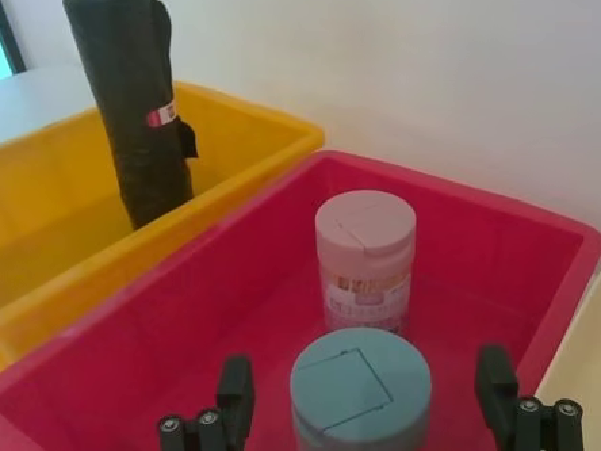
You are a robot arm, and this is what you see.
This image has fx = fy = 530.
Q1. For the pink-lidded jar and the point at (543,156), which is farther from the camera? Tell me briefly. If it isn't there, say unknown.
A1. The point at (543,156), I'd say.

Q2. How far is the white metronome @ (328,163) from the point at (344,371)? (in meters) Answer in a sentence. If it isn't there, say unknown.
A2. unknown

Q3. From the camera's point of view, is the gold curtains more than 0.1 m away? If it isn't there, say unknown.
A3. unknown

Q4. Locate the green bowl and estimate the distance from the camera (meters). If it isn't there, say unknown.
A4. unknown

